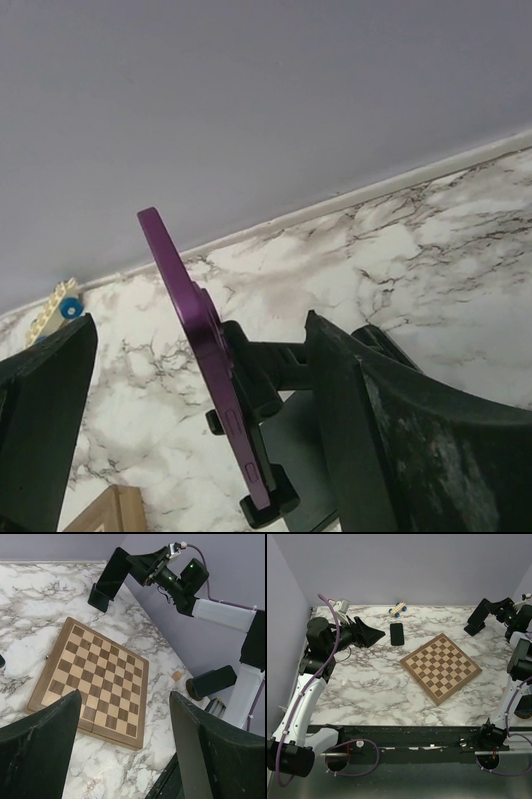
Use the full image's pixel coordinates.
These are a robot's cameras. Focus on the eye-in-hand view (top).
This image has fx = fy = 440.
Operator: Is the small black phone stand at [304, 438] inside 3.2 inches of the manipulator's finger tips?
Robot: no
